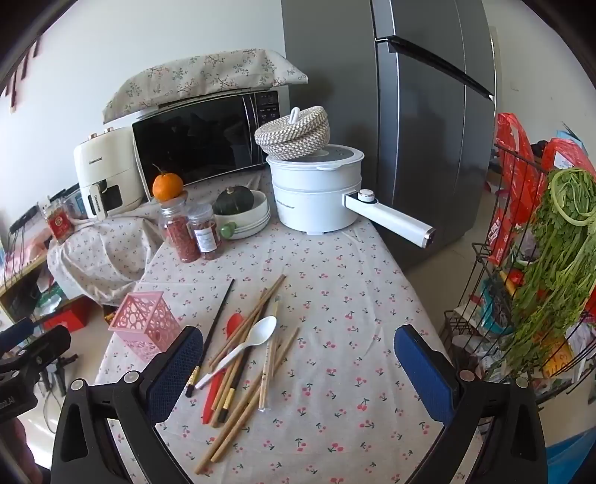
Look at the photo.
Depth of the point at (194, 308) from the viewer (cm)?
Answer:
Roughly 39.4 centimeters.
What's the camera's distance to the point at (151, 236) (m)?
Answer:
Roughly 0.617 meters.
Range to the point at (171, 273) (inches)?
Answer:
Roughly 18.6 inches.
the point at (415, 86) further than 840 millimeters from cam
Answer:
No.
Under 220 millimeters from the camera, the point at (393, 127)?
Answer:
No.
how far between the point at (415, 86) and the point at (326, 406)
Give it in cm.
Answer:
Roughly 71.0 centimeters.
